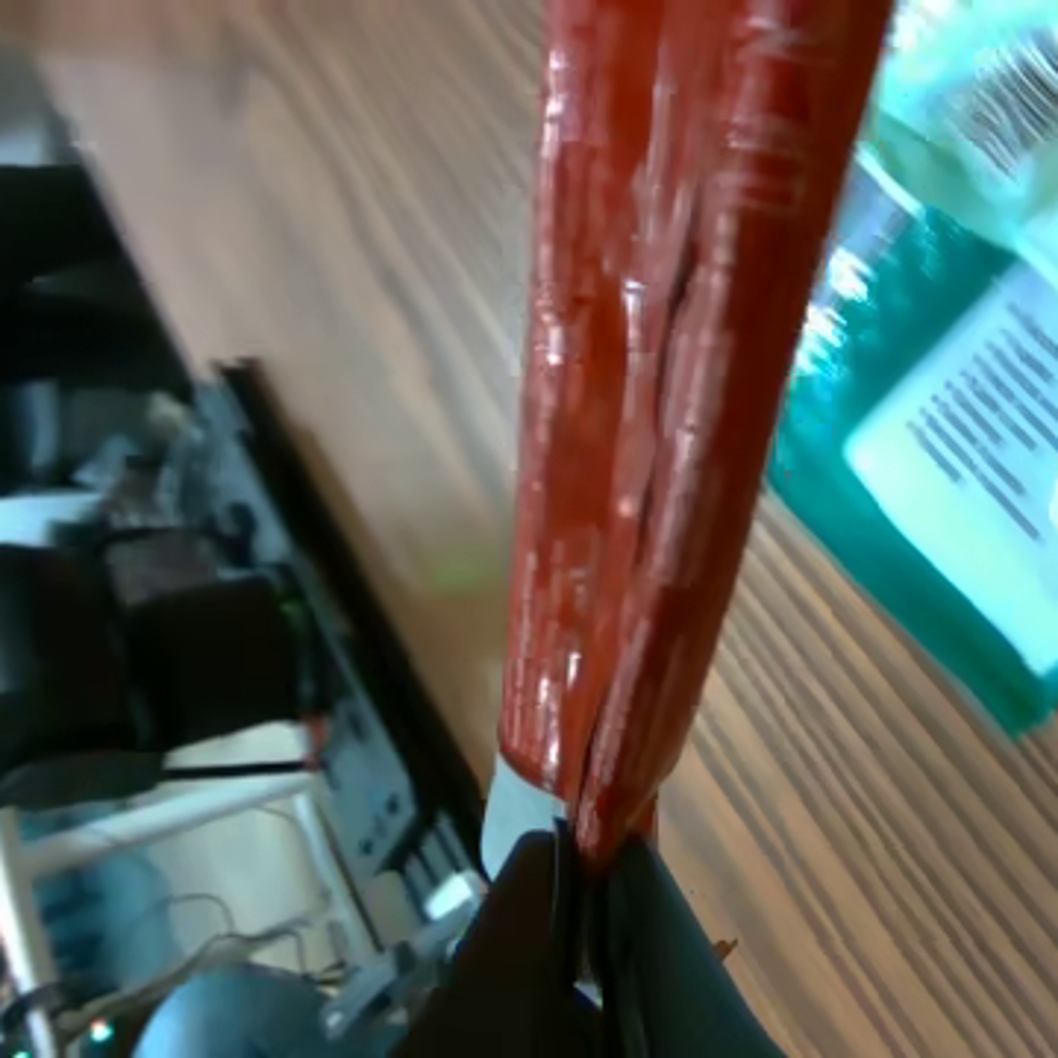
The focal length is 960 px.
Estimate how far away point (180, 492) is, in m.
0.49
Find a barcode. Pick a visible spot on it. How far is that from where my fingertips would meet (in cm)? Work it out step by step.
Where the fingertips would meet: pixel (585, 877), depth ≈ 9.5 cm
Barcode: pixel (1012, 113), depth ≈ 13.5 cm
Forward = object depth − fingertip depth = 13.5 − 9.5 = 4.0 cm
Right of the fingertips ≈ 6.1 cm
Down from the fingertips ≈ -9.4 cm
Distance = √(forward² + right² + down²) = √(4.0² + 6.1² + (-9.4)²) = 11.9 cm
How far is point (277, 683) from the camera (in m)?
0.37
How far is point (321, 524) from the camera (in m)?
0.43
